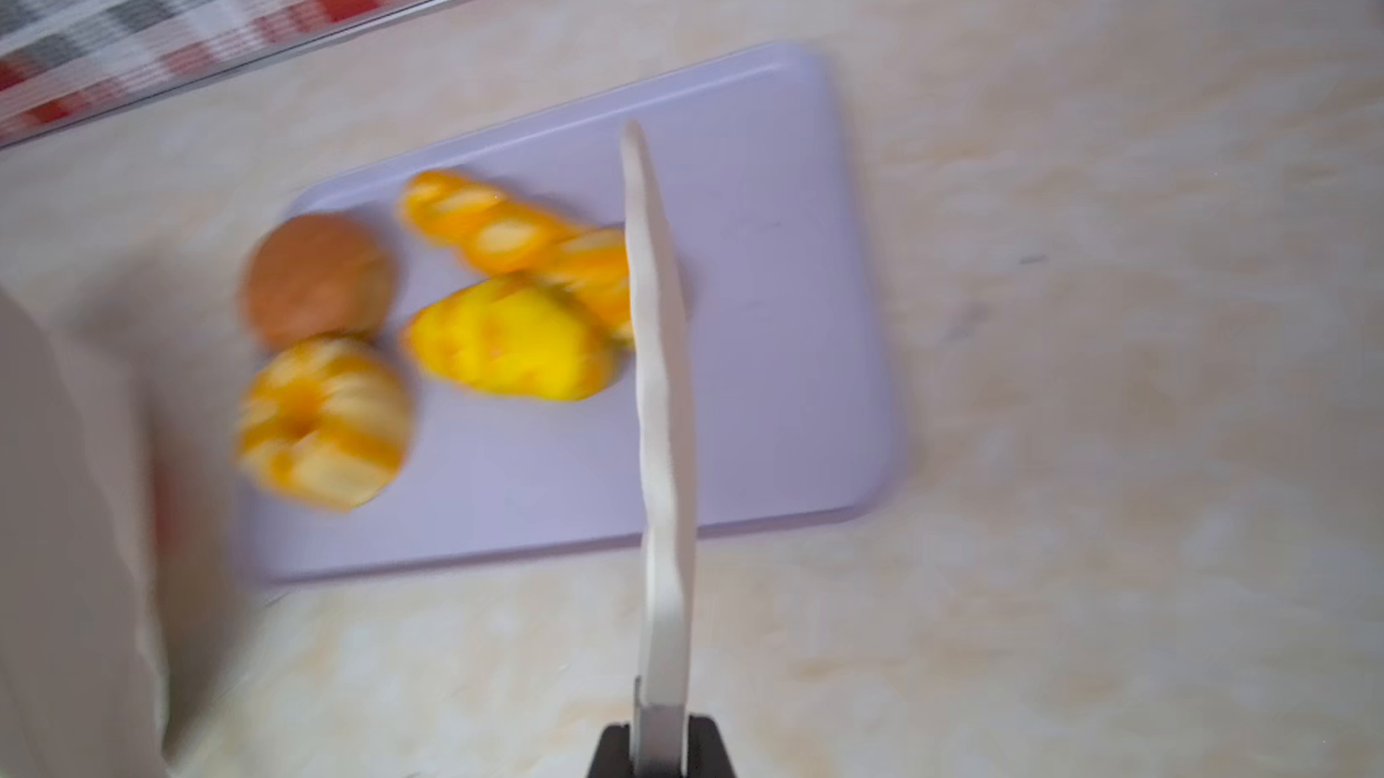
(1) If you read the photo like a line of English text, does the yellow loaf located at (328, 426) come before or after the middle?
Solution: Before
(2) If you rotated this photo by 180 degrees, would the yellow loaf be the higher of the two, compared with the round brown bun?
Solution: Yes
